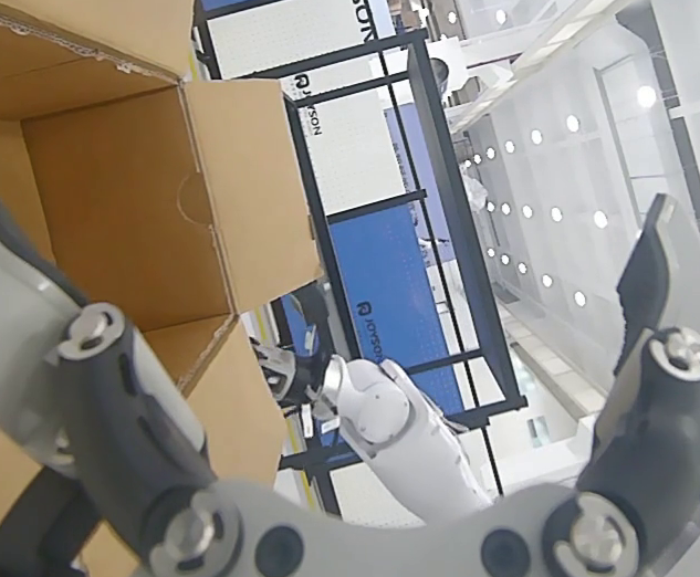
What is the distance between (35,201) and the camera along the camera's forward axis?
494 mm

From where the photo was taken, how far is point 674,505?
0.218 ft

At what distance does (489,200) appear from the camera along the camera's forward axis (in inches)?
269.88

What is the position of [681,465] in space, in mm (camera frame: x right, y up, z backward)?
(42, -23, -68)

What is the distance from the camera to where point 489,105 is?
21.609 ft

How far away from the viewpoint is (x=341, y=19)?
2958mm

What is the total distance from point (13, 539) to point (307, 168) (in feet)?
4.456

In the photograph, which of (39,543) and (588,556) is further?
(39,543)

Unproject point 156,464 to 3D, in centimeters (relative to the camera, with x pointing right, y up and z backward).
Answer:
(-2.6, -2.3, -7.9)

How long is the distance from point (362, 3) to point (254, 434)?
3064 mm

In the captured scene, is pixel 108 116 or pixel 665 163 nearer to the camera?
pixel 108 116

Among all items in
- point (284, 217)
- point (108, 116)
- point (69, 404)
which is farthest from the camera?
point (284, 217)

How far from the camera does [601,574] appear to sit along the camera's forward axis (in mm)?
61

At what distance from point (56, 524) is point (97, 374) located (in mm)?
28

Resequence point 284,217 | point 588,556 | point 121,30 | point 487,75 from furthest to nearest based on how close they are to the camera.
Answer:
point 487,75 > point 284,217 > point 121,30 > point 588,556

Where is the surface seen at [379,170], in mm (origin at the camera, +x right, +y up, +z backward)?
(179, 713, -3185)

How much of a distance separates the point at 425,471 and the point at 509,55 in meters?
6.210

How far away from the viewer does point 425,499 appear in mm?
711

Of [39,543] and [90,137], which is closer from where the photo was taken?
[39,543]

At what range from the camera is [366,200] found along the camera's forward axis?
3.234 m

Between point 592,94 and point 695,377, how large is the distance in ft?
21.451

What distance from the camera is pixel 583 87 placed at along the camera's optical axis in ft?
18.640

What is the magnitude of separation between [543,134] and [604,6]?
1.785 m
